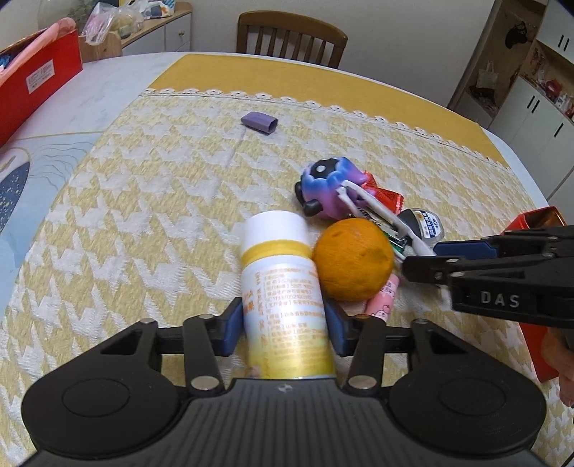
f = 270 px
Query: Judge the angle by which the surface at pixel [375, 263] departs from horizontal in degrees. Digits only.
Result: 36
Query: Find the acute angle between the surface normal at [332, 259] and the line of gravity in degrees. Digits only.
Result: 45
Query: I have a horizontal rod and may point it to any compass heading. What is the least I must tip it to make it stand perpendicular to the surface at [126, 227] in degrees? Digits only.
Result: 90
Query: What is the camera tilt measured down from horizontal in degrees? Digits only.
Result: 53
